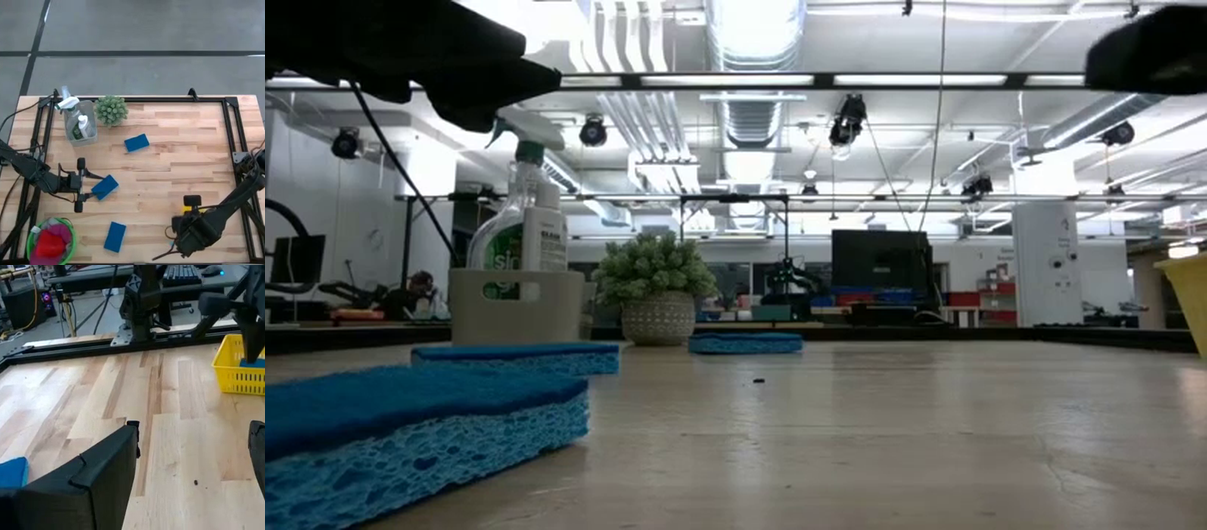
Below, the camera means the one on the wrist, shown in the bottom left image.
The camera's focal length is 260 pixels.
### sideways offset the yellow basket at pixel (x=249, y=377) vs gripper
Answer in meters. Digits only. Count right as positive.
+0.118

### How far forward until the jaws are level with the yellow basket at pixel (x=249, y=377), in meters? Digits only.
0.312

